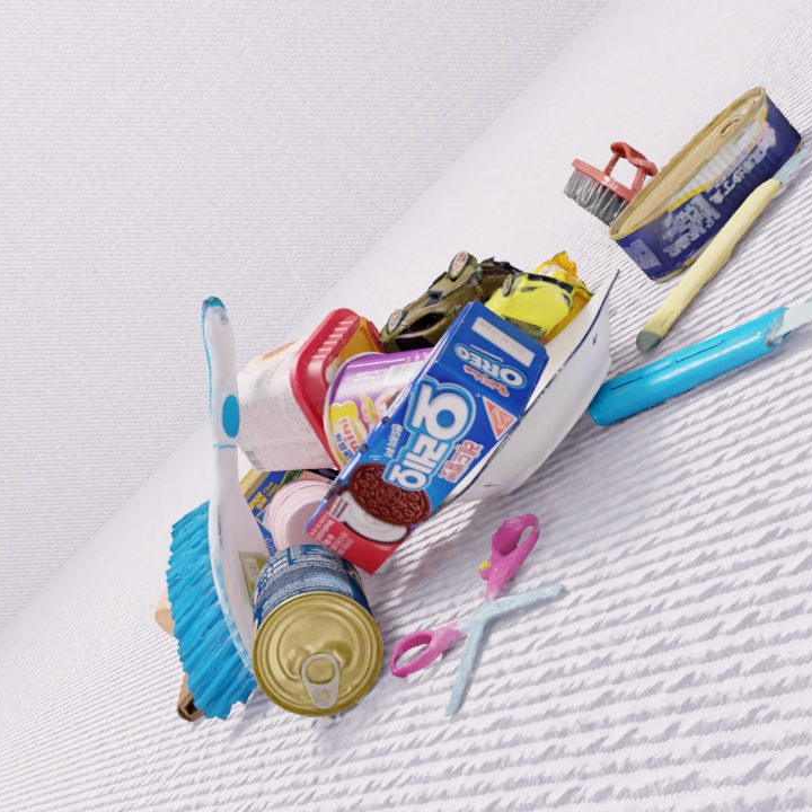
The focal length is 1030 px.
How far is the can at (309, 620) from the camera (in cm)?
64.4
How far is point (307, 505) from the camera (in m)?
0.764
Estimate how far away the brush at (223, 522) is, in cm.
78.4
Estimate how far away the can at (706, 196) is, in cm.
73.4
